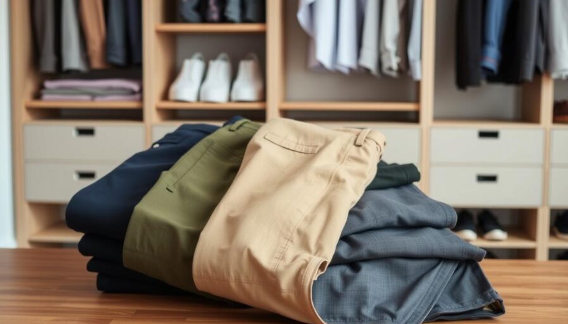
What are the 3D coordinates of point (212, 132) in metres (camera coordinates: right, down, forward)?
(-0.13, -0.05, 1.29)

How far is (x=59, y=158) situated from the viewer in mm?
3351

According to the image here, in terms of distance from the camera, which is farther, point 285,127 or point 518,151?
point 518,151

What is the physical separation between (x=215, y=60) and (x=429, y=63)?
1008 mm

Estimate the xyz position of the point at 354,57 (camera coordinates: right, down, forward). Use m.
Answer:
(0.32, -0.47, 3.27)

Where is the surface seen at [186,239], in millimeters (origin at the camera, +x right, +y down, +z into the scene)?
(-129, 103, 964)

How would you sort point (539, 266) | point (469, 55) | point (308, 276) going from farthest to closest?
point (469, 55), point (539, 266), point (308, 276)

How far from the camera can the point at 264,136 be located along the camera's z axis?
1.08 meters

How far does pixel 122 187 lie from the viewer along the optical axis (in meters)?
1.11

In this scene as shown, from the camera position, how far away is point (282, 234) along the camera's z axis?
36.0 inches

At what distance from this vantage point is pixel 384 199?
104 centimetres

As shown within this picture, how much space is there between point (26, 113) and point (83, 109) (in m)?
0.46

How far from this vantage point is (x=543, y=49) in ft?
10.3

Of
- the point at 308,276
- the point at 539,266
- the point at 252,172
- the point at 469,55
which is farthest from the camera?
the point at 469,55

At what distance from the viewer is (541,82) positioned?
3.18m

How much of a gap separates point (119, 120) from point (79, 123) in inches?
9.1

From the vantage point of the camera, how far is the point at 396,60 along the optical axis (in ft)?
10.5

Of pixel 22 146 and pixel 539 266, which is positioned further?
pixel 22 146

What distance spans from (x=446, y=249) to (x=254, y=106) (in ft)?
7.76

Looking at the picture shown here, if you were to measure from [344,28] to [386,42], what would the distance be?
20 cm

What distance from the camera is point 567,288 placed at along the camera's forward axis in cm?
108

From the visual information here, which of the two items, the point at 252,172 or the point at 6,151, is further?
the point at 6,151

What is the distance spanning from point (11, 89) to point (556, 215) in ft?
8.73
